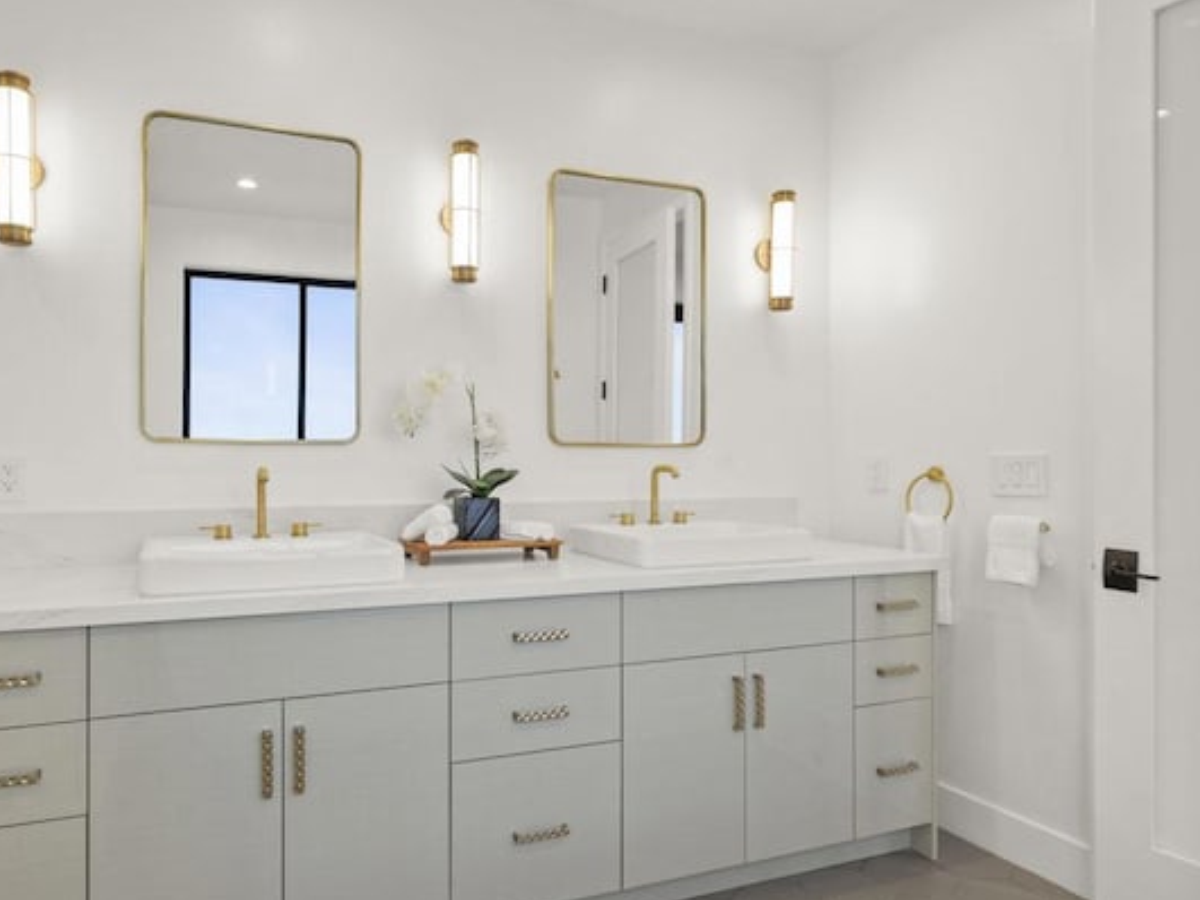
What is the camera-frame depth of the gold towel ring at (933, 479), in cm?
258.5
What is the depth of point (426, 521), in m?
2.275
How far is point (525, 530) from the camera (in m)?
2.389
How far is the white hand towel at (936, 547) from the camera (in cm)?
249.3
